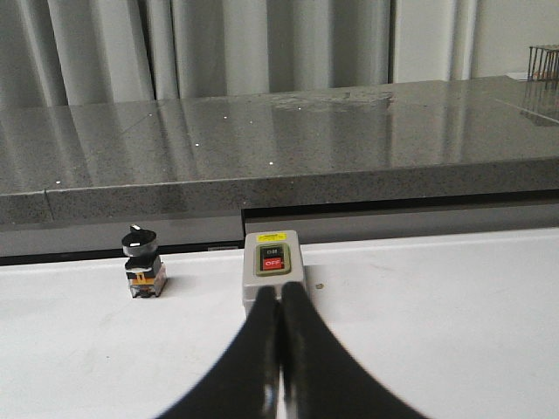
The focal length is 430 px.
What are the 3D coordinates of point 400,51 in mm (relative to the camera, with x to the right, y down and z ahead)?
(302, -362, 1057)

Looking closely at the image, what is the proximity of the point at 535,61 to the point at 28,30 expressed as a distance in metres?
1.192

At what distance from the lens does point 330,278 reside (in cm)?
46.7

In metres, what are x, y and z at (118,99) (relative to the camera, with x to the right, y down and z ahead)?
(-0.400, -0.253, 1.092)

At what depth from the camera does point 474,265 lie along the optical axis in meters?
0.469

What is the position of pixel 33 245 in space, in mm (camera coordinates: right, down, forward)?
(-306, 58, 546)

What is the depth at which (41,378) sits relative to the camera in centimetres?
36.2

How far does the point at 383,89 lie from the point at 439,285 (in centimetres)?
66.4

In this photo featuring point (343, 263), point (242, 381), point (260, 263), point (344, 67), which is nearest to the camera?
point (242, 381)

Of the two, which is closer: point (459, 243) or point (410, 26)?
point (459, 243)

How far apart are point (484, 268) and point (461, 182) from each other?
100 mm

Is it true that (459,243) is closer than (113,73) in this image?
Yes

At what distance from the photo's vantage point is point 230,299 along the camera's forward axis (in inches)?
17.55

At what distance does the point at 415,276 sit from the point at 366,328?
0.103 metres

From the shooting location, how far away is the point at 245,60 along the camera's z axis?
3.587ft

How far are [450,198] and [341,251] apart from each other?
146 mm

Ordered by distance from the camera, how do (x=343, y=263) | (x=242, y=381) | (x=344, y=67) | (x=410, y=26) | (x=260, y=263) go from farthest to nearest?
(x=344, y=67), (x=410, y=26), (x=343, y=263), (x=260, y=263), (x=242, y=381)

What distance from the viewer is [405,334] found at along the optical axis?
379 mm

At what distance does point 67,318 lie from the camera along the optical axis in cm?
43.5

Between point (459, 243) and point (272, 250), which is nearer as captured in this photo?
point (272, 250)

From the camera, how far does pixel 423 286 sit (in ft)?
1.445

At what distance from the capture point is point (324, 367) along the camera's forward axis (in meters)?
0.074

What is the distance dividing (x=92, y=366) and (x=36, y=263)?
0.239m
